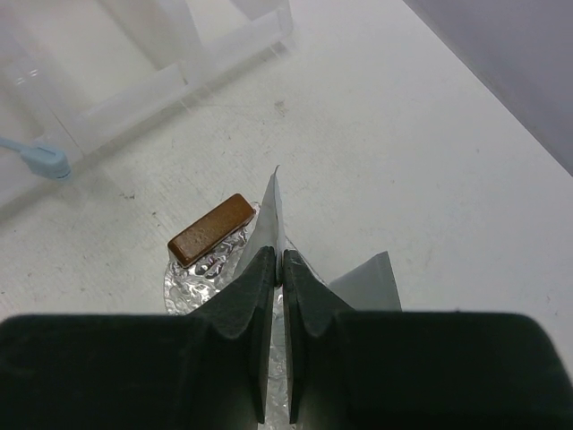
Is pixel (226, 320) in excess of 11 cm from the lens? no
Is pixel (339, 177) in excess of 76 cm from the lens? no
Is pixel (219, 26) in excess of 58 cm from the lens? no
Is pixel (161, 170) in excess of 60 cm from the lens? no
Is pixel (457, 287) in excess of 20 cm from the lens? yes
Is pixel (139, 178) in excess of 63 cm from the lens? no
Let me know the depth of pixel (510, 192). roughly 41.1 cm
